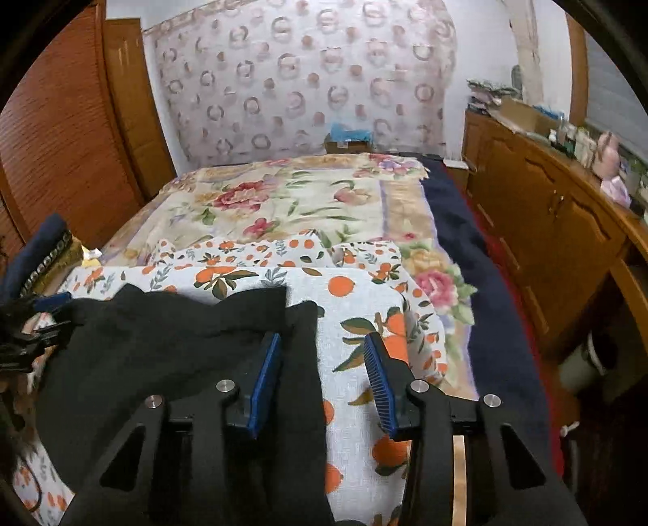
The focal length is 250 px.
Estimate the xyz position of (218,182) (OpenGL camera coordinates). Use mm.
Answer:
(-521, 488, -1169)

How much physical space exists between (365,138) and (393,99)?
36.2 cm

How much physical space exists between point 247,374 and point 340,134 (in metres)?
1.909

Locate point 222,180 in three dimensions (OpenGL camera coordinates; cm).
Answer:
(-50.2, 49.8, -117.6)

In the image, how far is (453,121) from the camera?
1.423 metres

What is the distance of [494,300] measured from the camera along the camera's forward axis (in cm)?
53.5

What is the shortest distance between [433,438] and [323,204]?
0.910 m

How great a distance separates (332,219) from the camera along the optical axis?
2.755 feet

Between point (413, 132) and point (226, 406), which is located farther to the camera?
point (413, 132)

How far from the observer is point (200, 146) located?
178.1 centimetres

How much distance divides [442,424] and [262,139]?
205.8cm

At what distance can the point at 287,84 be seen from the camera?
141.0 centimetres

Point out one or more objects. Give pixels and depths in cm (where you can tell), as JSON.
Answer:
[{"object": "floral blanket", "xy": [283, 198], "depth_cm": 97.2}, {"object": "dark blue sheet", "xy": [465, 242], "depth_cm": 70.1}, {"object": "garment", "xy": [161, 347]}, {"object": "orange-print cloth", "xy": [357, 316]}, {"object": "wooden cabinet", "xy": [558, 226]}, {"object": "wooden slatted door", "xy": [60, 134]}]

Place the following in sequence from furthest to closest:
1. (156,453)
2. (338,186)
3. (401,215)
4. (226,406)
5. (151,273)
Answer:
(338,186)
(401,215)
(151,273)
(226,406)
(156,453)

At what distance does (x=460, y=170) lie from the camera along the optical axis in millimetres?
1538

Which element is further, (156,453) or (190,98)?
(190,98)

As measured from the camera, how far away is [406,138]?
1.584 metres

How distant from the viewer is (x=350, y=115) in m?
1.545
